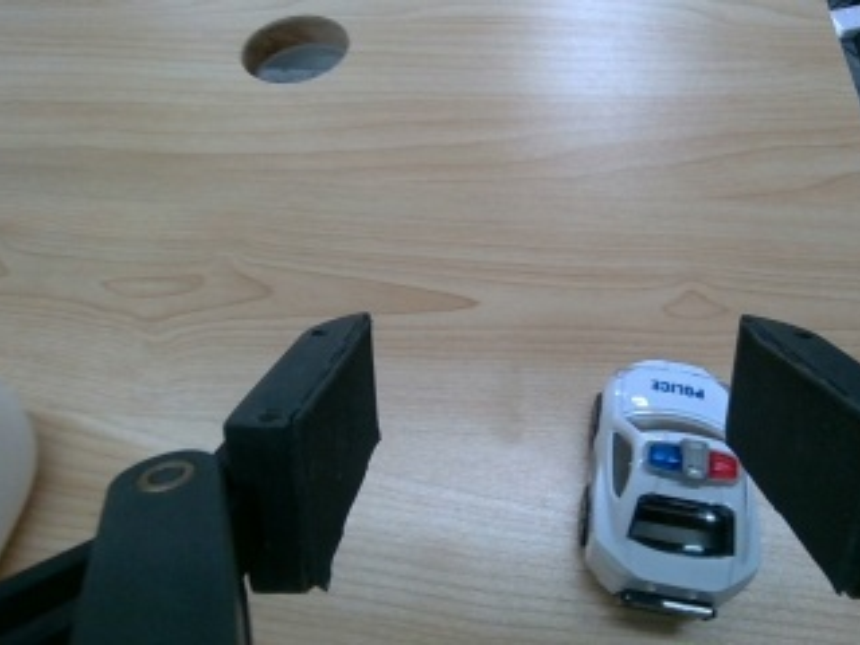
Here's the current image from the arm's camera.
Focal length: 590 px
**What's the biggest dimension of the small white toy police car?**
About 6.5 centimeters

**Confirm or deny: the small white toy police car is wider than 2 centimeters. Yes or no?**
Yes

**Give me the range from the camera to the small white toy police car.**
About 13.5 centimeters

